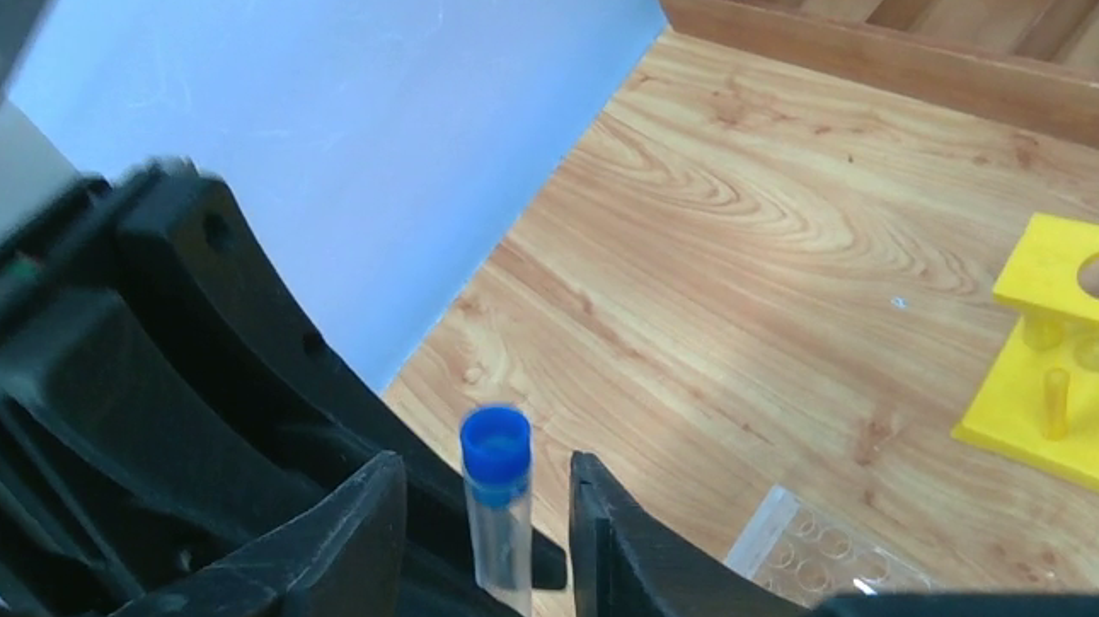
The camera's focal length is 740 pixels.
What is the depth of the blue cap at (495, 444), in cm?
13.3
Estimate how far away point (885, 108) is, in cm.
45.2
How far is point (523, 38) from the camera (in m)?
0.567
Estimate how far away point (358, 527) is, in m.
0.102
